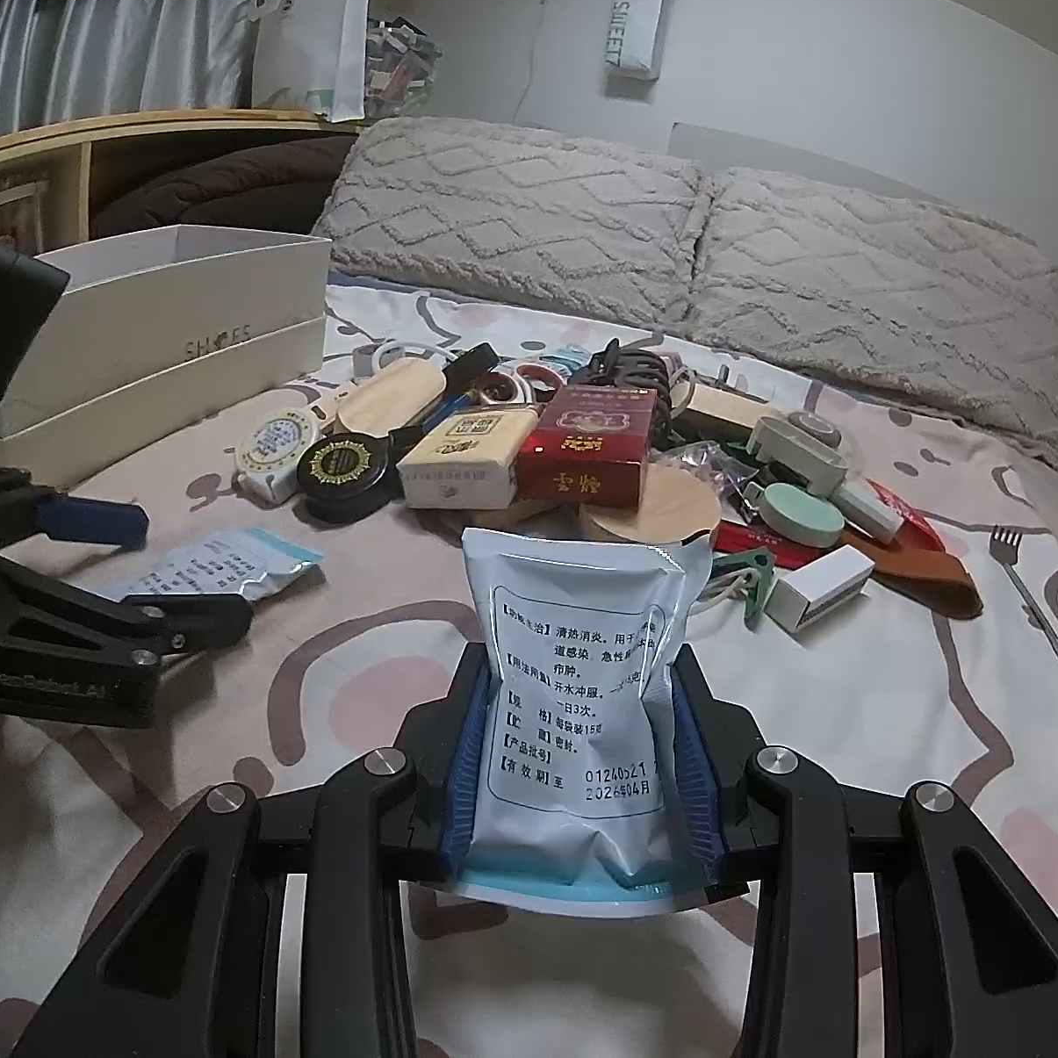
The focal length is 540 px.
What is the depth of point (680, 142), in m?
1.031
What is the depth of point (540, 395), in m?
0.366
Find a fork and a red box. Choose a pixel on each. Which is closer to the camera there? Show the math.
Fork: pixel (1005, 540), depth ~ 29.7 cm
Red box: pixel (586, 449), depth ~ 23.9 cm
Compare the depths: 23.9 < 29.7
Closer to the camera: red box
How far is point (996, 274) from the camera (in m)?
0.606
